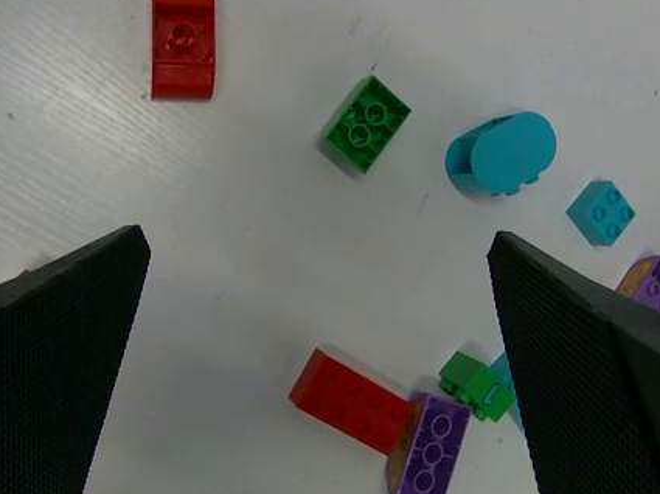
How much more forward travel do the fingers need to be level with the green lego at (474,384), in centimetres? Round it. around 4cm
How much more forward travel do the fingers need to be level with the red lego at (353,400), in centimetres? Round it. around 3cm
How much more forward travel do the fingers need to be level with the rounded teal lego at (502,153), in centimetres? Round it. around 15cm
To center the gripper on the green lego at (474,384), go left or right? right
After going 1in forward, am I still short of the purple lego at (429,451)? no
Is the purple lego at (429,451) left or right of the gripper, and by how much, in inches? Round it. 2in right
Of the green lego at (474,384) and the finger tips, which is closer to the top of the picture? the finger tips
